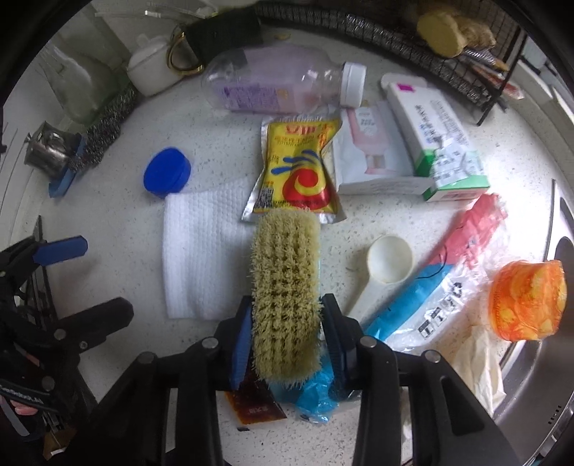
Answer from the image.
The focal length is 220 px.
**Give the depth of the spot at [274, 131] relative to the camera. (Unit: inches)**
About 5.8 in.

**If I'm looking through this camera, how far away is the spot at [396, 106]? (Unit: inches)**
It's 5.4 in away.

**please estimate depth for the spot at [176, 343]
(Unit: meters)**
Around 0.127 m.

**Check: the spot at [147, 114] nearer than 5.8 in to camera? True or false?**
False.

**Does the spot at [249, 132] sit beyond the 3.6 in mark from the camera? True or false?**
True.

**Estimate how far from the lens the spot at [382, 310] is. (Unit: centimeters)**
It's roughly 11.6 cm from the lens.

